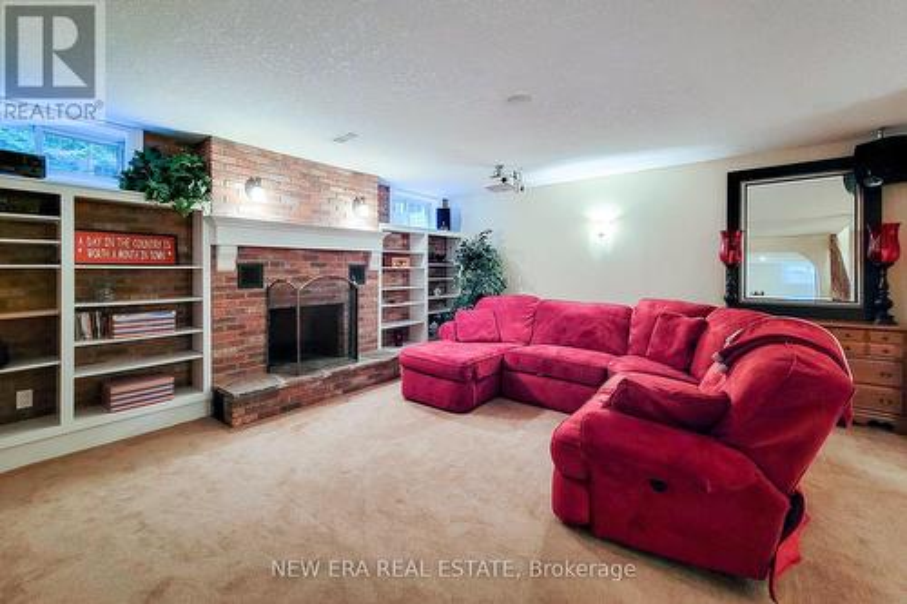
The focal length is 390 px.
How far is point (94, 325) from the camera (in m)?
2.904
